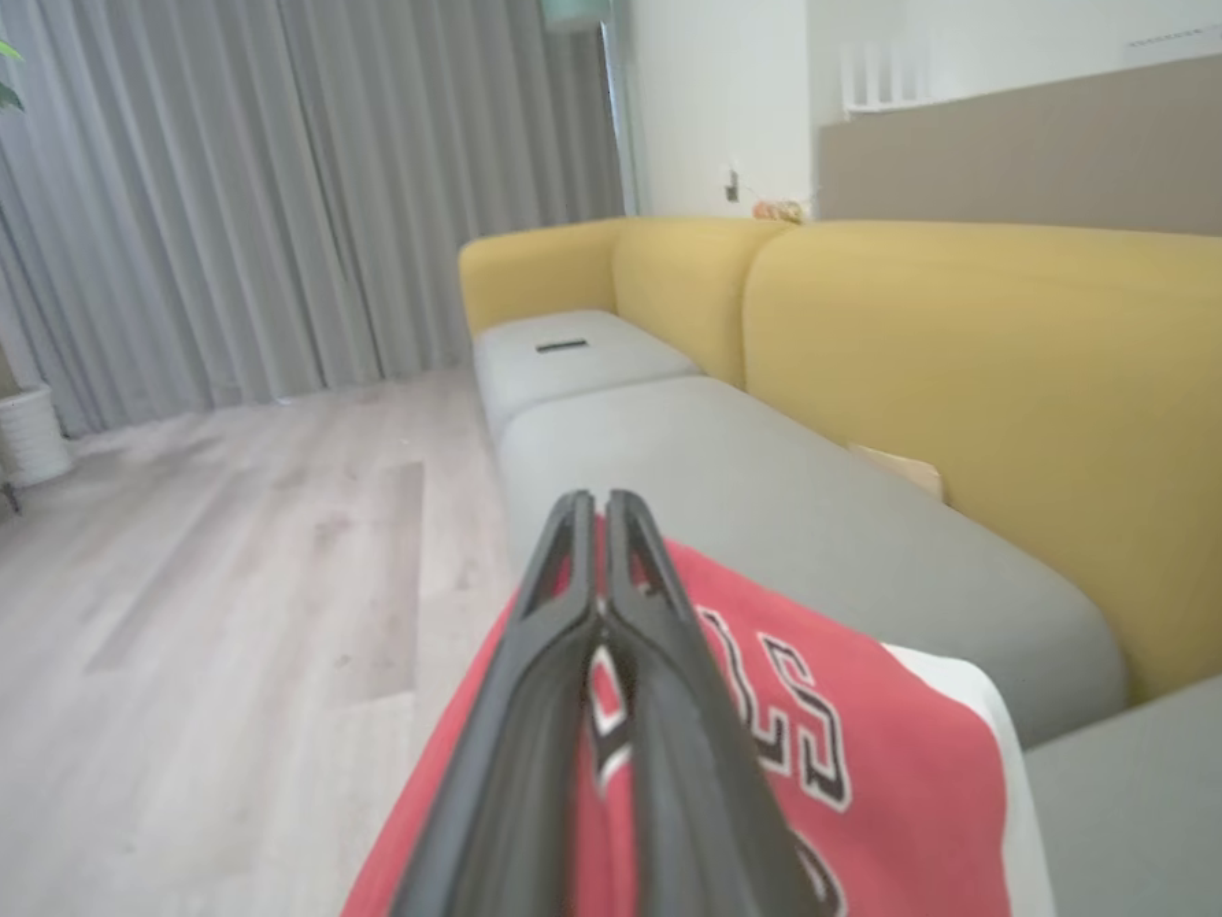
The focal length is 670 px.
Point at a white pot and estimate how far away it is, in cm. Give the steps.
Location: (28, 421)
Opposite edges: (20, 395), (43, 480)
Apparent span = sqrt((43 - 20)^2 + (480 - 395)^2) = 88 px
Physical span: about 35.3 cm
Distance from the camera = focal length * physical span / apparent span = 670 * 35.3 / 88 = 268.8 cm
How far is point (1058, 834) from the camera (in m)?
0.440
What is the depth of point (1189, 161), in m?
0.870
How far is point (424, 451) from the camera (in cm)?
248.1
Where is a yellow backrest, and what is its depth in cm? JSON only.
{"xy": [1173, 398], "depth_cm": 65.1}
